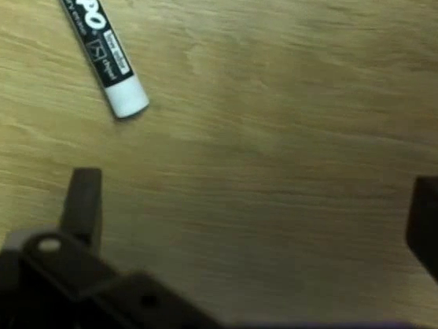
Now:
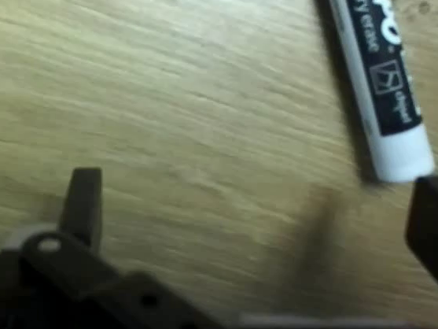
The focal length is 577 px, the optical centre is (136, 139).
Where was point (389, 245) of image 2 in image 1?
[146, 158]
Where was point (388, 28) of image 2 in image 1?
[90, 19]
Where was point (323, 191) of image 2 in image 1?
[93, 124]
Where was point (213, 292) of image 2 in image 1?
[33, 197]
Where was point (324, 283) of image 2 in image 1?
[105, 187]
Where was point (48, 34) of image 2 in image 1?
out of view
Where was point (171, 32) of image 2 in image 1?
out of view
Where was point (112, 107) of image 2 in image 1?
out of view
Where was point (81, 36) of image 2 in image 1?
out of view
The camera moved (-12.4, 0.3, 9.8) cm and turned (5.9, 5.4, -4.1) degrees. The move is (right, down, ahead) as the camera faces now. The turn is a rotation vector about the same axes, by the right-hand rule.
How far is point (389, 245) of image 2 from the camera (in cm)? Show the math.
Same point in image 1: (146, 158)
Lens distortion: small
Without the rotation = (146, 158) rotated by (-5.9, -5.4, 4.1) degrees = (88, 217)
Shift in x = 88 − 389 = -301 px
Pixels from centre = 88 − 136 = -48 px
Depth = (focal length × move right − pixels from centre × move ahead) ÷ shift = (577 × (-12.4) − (-48) × 9.8) ÷ (-301) = (-7154.8 − (-470.4)) ÷ (-301) = -6684.4 ÷ (-301) = 22.2 cm
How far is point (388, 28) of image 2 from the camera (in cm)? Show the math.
Same point in image 1: (90, 19)
Lens distortion: small
Without the rotation = (90, 19) rotated by (-5.9, -5.4, 4.1) degrees = (42, 74)
Shift in x = 42 − 388 = -346 px
Pixels from centre = 42 − 136 = -94 px
Depth = (focal length × move right − pixels from centre × move ahead) ÷ shift = (577 × (-12.4) − (-94) × 9.8) ÷ (-346) = (-7154.8 − (-921.2)) ÷ (-346) = -6233.6 ÷ (-346) = 18.0 cm
